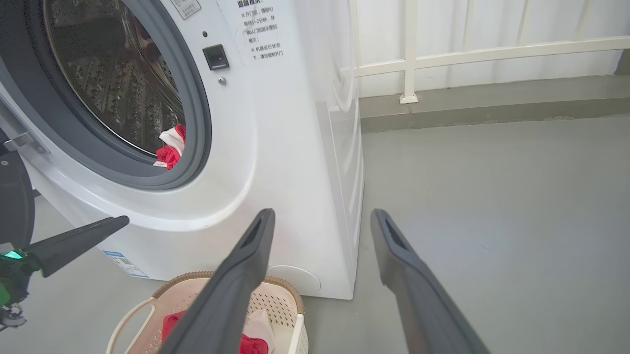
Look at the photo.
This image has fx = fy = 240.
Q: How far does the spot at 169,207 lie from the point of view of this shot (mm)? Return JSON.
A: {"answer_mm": 399}
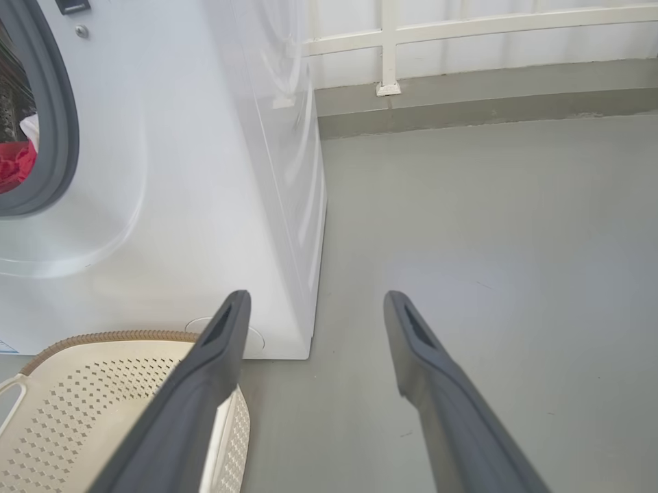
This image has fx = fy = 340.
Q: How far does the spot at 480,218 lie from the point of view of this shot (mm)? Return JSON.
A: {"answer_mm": 671}
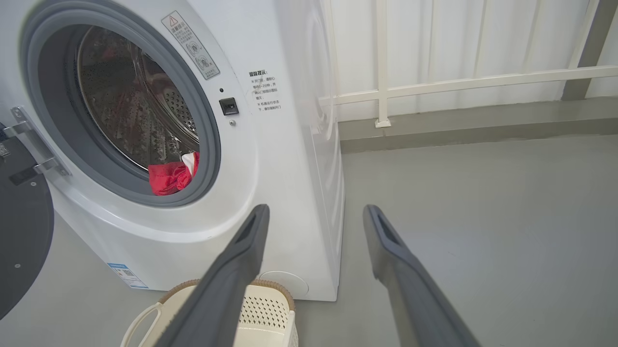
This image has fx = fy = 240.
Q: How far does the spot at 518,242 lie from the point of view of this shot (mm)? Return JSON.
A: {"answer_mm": 555}
